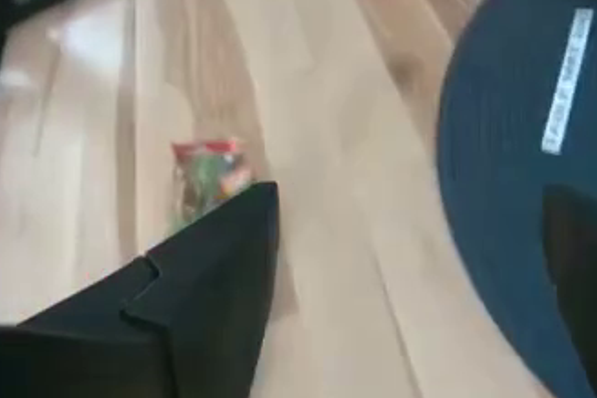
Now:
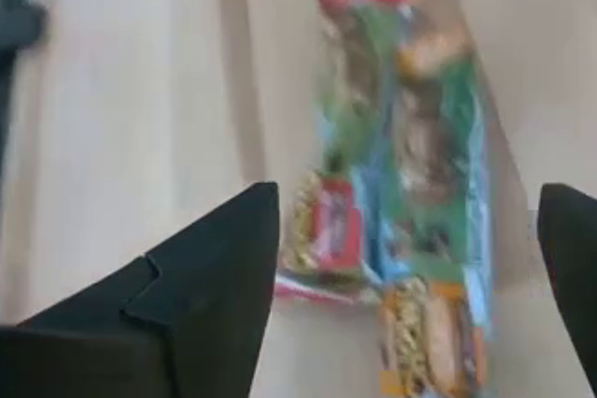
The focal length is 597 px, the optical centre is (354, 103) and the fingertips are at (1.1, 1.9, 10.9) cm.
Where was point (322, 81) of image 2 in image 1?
[170, 203]
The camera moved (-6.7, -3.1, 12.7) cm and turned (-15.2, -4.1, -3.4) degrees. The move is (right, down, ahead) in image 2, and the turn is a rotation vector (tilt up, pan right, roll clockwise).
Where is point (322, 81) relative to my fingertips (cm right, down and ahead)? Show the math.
Same point in image 1: (170, 203)
Lens distortion: small
With the camera's turn undone = (170, 203) rotated by (15.2, 4.1, 3.4) degrees = (216, 34)
Disparity in x = 216 − 322 = -106 px
Pixels from centre = 216 − 354 = -138 px
Depth = (focal length × move right − pixels from centre × move ahead) ÷ disparity = (597 × (-6.7) − (-138) × 12.7) ÷ (-106) = (-3999.9 − (-1752.6)) ÷ (-106) = -2247.3 ÷ (-106) = 21.2 cm
Right of the camera = (x − centre x) × depth ÷ focal length = (322 − 354) × 21.2 ÷ 597 = -1.1 cm
Down from the camera = (y − centre y) × depth ÷ focal length = (81 − 103) × 21.2 ÷ 597 = -0.8 cm
Offset = (right, down, depth) − fingertips = (-1.1, -0.8, 21.2) − (1.1, 1.9, 10.9) = (-2.2, -2.7, 10.3) cm
Between the fingers? no
